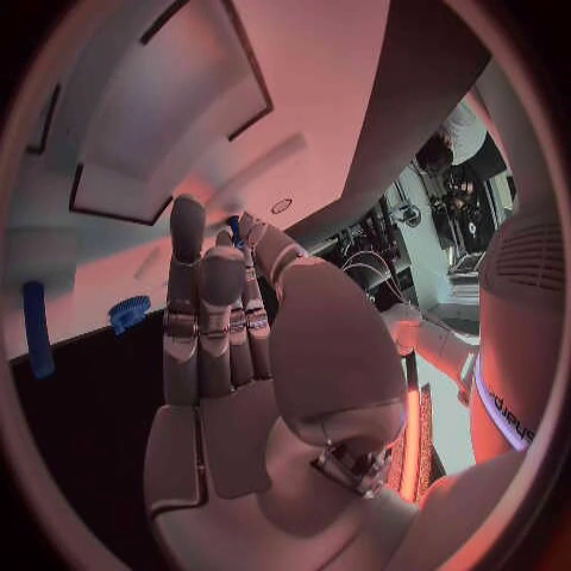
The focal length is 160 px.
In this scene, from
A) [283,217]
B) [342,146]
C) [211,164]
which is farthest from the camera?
[283,217]

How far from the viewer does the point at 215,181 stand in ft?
0.26

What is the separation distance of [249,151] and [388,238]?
2.035 feet

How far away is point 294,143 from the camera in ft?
0.28

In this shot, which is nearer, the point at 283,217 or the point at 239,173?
the point at 239,173

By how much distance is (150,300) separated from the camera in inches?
7.32

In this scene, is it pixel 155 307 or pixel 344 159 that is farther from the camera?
pixel 155 307

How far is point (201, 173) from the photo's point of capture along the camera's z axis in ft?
0.22

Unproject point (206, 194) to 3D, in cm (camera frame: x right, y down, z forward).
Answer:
(-4.6, -4.4, 8.4)

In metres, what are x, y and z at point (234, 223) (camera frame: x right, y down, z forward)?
(-0.037, -0.040, 0.120)

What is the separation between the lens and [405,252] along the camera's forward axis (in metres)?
1.12

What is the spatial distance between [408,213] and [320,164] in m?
1.61

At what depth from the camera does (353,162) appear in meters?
0.14

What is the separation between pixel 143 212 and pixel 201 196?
0.04m

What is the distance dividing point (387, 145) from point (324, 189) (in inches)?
3.37

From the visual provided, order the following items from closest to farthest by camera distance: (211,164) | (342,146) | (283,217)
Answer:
1. (211,164)
2. (342,146)
3. (283,217)

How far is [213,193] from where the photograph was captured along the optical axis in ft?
0.29

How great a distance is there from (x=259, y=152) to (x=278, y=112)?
0.02 meters

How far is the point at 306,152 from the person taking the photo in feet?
0.33

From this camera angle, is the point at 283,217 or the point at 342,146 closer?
the point at 342,146

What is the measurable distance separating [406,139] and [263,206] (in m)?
0.18

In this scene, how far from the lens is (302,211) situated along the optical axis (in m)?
0.21

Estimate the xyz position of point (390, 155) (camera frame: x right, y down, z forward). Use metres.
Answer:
(0.139, -0.132, 0.149)
